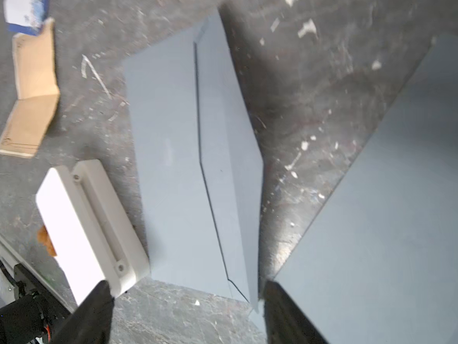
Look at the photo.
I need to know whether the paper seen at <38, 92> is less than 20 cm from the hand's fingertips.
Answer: No
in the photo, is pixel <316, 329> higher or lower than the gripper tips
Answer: Lower
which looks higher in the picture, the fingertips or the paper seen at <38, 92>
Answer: The paper seen at <38, 92>
